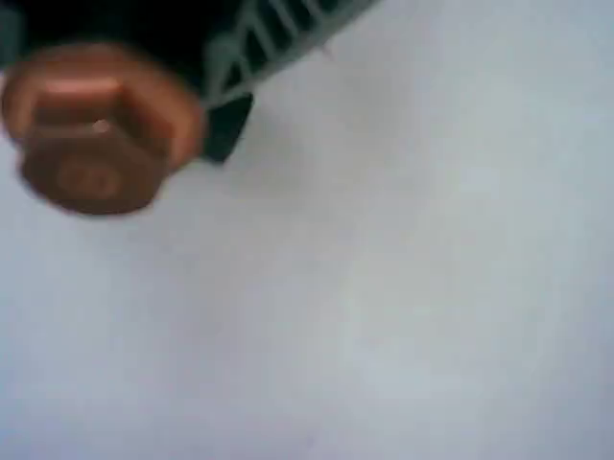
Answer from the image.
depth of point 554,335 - 21 centimeters
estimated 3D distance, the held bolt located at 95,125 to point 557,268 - 22 centimeters
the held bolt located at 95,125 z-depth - 6 centimeters
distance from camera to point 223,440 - 20 centimeters
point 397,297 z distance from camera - 22 centimeters
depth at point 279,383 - 21 centimeters
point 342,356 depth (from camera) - 21 centimeters
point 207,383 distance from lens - 21 centimeters
